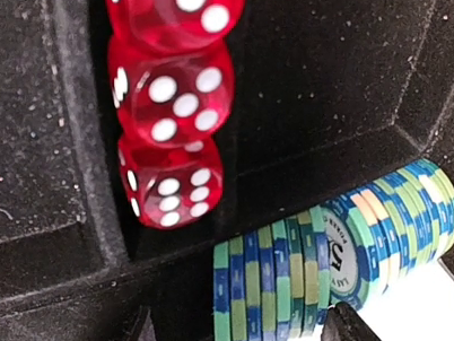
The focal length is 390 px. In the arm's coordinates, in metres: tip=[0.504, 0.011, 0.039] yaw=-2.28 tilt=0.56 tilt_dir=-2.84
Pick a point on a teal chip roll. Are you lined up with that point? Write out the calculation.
Teal chip roll: at (223, 296)
Spot straight below the gripper: (206, 268)
Error right in the image ≈ -0.003 m
Error up in the image ≈ 0.022 m (measured in the arm's xy plane; from this camera angle, the point appears below the landing spot)
Image right, in the arm's axes = (cos(yaw), sin(yaw)) = (cos(-2.28), sin(-2.28)) = (-0.651, -0.759)
Image up, in the arm's axes = (-sin(yaw), cos(yaw)) = (0.759, -0.651)
Move = error right * image right + error up * image up = -0.003 * (-0.651, -0.759) + 0.022 * (0.759, -0.651) = (0.019, -0.012) m
Goal = tip + move = (0.504, 0.011) + (0.019, -0.012) = (0.523, -0.001) m
Distance to move = sqrt(0.019^2 + (-0.012)^2) = 0.022 m
Lined up (within 0.02 m)? 0.022 >= 0.02, so no
